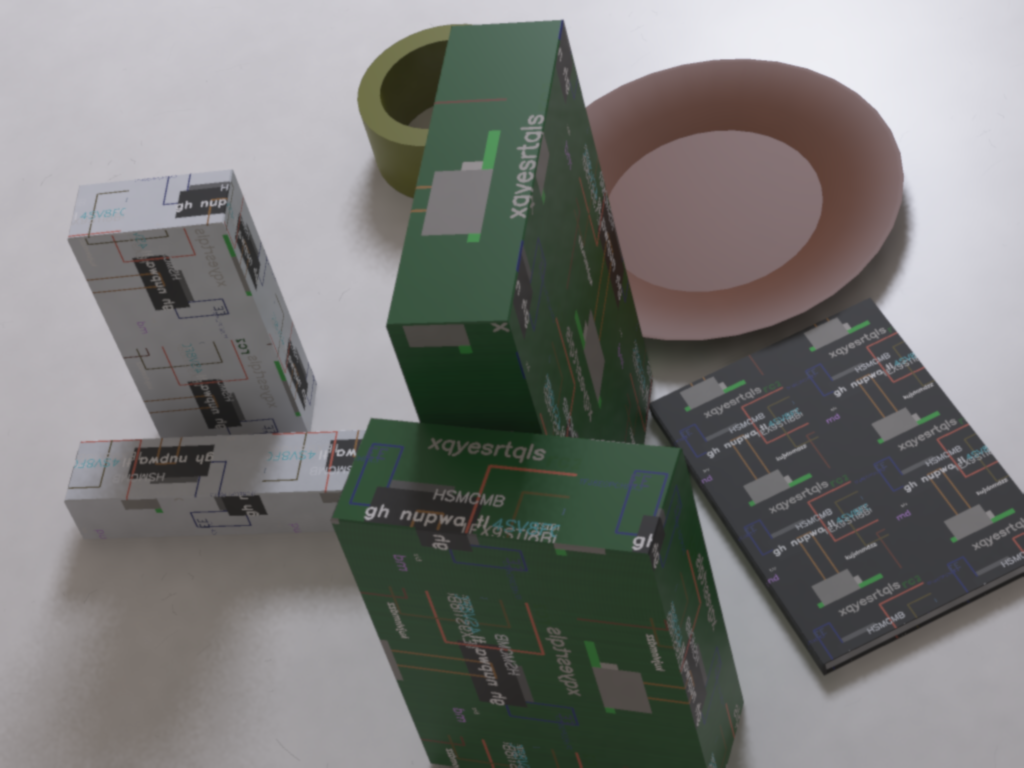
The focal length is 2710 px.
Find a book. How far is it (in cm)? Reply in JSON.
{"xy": [849, 484], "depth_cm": 140.3}
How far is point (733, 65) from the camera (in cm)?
161.4
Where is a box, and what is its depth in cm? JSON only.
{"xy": [210, 484], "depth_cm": 145.7}
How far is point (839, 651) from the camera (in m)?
1.338
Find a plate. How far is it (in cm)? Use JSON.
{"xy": [742, 192], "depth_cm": 156.2}
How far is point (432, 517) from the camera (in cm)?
119.3
